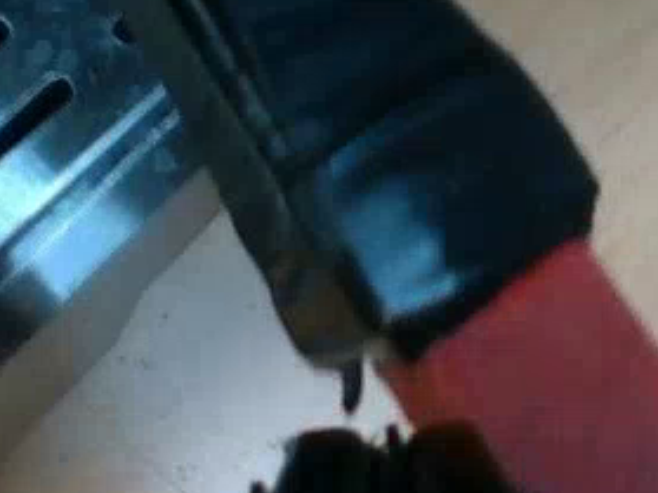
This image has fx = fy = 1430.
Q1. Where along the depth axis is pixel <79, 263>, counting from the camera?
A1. 0.256m

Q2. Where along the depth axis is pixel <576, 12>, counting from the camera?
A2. 0.343m

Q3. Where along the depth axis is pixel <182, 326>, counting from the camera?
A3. 0.304m

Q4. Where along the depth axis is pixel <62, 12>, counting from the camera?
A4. 0.258m

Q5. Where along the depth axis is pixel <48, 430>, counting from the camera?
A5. 0.293m

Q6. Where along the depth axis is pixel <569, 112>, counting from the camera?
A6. 0.337m

